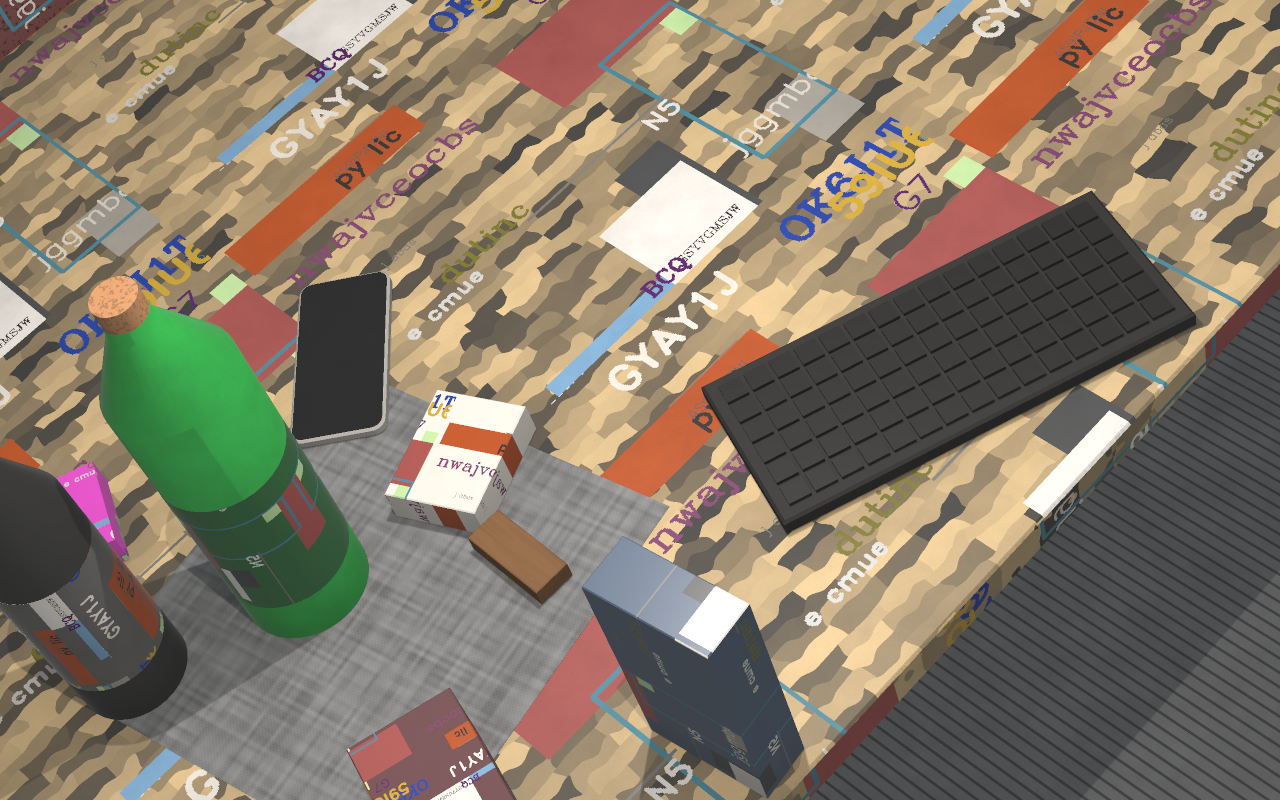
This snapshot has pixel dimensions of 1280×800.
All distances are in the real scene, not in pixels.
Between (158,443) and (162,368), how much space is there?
0.158 feet

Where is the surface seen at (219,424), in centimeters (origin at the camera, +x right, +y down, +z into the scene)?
(-24.5, 1.4, 127.5)

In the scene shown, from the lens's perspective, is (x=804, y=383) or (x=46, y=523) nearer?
(x=46, y=523)

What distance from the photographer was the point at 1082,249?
1.464 metres

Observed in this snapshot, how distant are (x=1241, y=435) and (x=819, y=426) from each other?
0.907 m

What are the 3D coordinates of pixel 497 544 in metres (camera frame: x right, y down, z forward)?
(-0.094, 0.095, 1.434)

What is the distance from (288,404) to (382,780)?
369 millimetres

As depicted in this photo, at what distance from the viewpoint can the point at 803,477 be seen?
4.629ft

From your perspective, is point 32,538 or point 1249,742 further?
point 1249,742

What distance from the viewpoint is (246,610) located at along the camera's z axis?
1446 mm

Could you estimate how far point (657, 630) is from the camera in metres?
1.182

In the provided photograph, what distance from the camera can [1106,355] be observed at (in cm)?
141.1

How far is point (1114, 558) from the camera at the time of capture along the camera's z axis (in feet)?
7.037

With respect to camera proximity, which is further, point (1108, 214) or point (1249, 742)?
point (1249, 742)

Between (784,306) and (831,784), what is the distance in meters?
0.709

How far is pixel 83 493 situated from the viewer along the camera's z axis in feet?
5.020

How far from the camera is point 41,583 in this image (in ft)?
4.306
